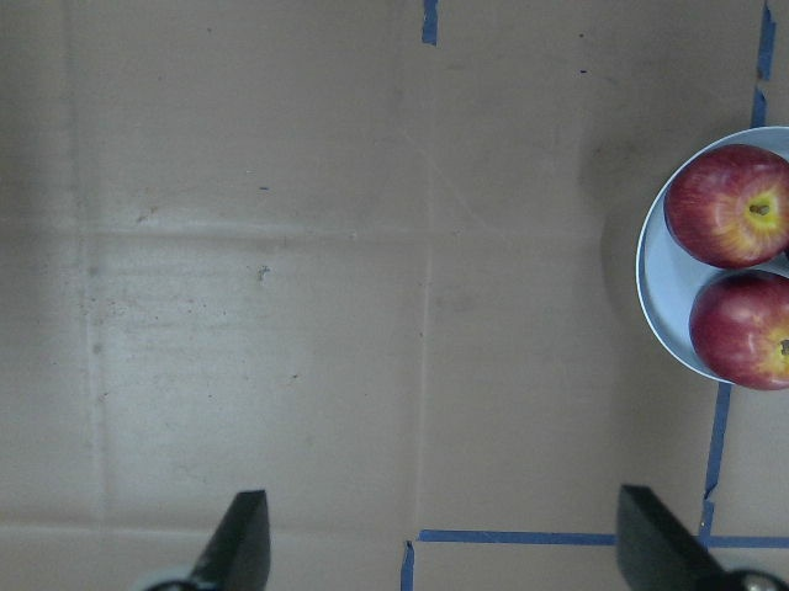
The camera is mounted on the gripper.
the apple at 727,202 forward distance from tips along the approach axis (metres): 0.195
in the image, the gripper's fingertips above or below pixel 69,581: above
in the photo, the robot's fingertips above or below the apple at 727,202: below
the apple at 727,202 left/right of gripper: right
